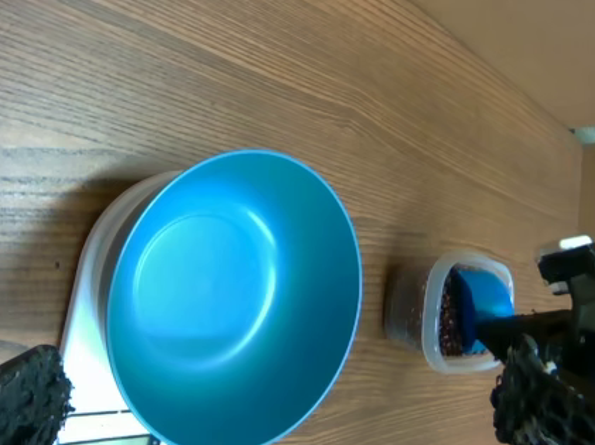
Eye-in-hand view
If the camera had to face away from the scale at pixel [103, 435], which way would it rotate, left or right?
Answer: right
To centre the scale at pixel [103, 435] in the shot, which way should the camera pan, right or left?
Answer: left
